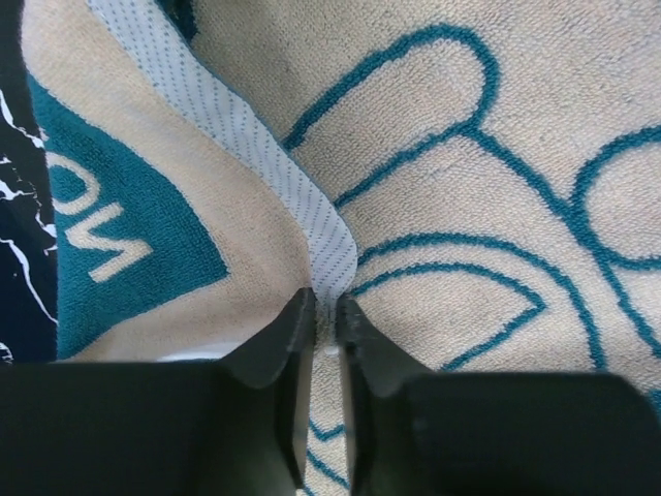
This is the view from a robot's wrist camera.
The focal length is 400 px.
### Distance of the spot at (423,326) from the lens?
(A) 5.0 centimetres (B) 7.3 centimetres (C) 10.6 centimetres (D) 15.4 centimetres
D

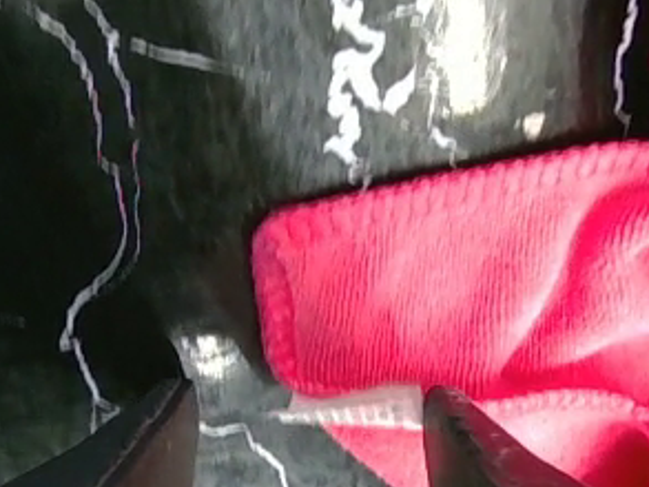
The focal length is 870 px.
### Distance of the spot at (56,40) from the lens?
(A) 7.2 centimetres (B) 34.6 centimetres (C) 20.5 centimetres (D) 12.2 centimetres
D

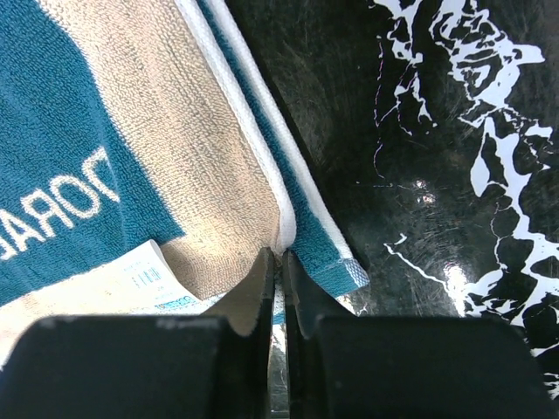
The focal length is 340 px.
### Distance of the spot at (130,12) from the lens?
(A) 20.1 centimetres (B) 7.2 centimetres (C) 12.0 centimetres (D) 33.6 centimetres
C

